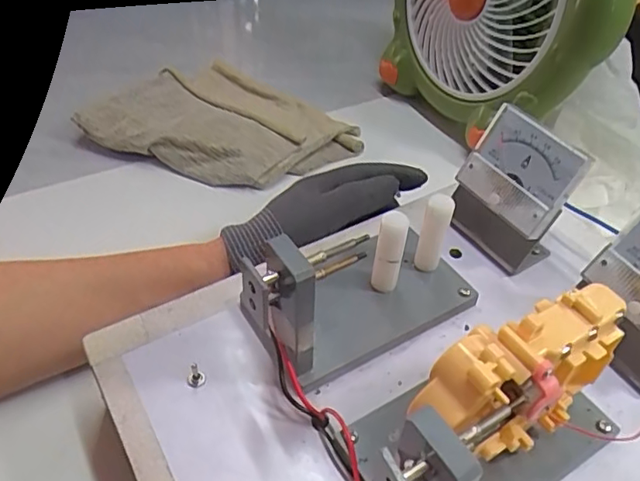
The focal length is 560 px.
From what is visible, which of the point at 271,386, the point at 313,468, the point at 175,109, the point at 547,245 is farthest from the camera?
the point at 175,109

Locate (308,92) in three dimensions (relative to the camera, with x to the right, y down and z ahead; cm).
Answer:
(-1.5, -19.6, 74.6)

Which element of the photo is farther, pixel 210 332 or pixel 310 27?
pixel 310 27

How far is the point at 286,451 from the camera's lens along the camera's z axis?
0.263 metres

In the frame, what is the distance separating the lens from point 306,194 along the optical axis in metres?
0.380

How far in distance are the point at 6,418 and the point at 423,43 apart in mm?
445

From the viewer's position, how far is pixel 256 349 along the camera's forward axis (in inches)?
11.83

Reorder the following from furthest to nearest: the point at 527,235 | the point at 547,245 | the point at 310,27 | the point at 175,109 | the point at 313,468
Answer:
the point at 310,27 > the point at 175,109 > the point at 547,245 > the point at 527,235 > the point at 313,468

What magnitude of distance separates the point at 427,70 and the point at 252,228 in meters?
0.304

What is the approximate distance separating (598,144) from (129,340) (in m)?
0.455

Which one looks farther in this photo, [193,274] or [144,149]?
[144,149]

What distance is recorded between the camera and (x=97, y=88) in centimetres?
54.2

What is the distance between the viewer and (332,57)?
714 mm

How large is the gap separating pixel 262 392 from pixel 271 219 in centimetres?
12.2

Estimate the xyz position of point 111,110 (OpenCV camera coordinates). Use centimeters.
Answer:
(-19.3, -12.0, 52.0)

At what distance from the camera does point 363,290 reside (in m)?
0.318

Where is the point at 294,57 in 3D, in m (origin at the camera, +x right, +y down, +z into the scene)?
(-0.036, -0.257, 0.787)

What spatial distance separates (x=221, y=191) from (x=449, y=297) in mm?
254

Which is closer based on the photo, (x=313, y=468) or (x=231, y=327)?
(x=313, y=468)

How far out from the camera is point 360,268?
33.0 cm

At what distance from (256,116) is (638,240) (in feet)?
1.171

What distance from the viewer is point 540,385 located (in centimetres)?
20.1

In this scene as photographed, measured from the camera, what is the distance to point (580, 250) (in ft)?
1.214
